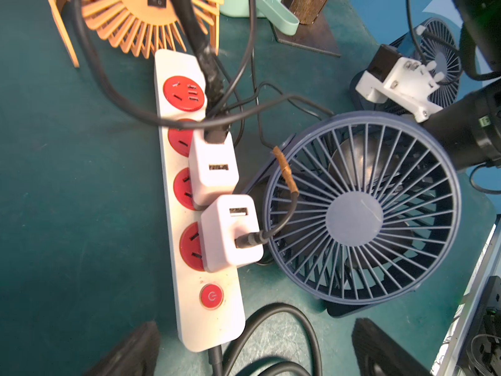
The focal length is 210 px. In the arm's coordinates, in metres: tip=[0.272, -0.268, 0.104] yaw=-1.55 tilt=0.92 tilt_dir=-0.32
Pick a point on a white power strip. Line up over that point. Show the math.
White power strip: at (210, 315)
Spot straight below the gripper: (222, 303)
Gap right in the image ≈ -0.007 m
Gap up in the image ≈ -0.007 m
Image right, in the arm's axes = (cos(yaw), sin(yaw)) = (cos(-1.55), sin(-1.55)) = (0.021, -1.000)
Image up, in the arm's axes = (-sin(yaw), cos(yaw)) = (1.000, 0.021)
Move = gap right × image right + gap up × image up = -0.007 × (0.021, -1.000) + (-0.007) × (1.000, 0.021) = (-0.007, 0.007) m
Goal = tip + move = (0.272, -0.268) + (-0.007, 0.007) = (0.265, -0.261) m
Length of the move = √((-0.007)² + 0.007²) = 0.010 m
Already lined up (within 0.02 m)? 0.010 < 0.02, so yes
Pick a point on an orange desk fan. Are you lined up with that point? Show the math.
Orange desk fan: at (137, 26)
Spot straight below the gripper: (222, 303)
Gap right in the image ≈ -0.090 m
Gap up in the image ≈ 0.201 m
Image right, in the arm's axes = (cos(yaw), sin(yaw)) = (cos(-1.55), sin(-1.55)) = (0.021, -1.000)
Image up, in the arm's axes = (-sin(yaw), cos(yaw)) = (1.000, 0.021)
Move = gap right × image right + gap up × image up = -0.090 × (0.021, -1.000) + 0.201 × (1.000, 0.021) = (0.199, 0.094) m
Goal = tip + move = (0.272, -0.268) + (0.199, 0.094) = (0.471, -0.174) m
Length of the move = √(0.199² + 0.094²) = 0.220 m
Lined up (within 0.02 m)? 0.220 ≥ 0.02, so no
